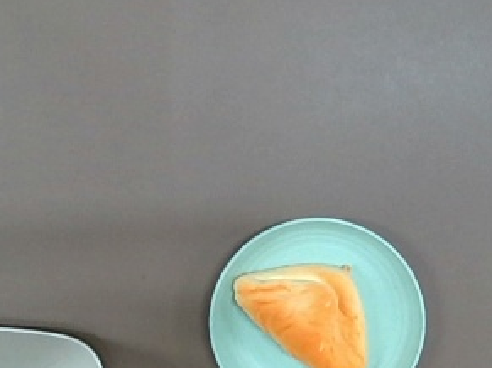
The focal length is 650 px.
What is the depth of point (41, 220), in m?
0.619
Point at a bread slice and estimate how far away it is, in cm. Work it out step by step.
Pixel: (308, 306)
Opposite edges: (256, 322), (364, 322)
Apparent span = 364 - 256 = 108 px
Real span ~ 10.0 cm
Distance from the camera = focal length * real span / apparent span = 650 * 10.0 / 108 = 60.2 cm
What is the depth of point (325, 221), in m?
0.609
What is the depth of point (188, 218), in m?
0.617
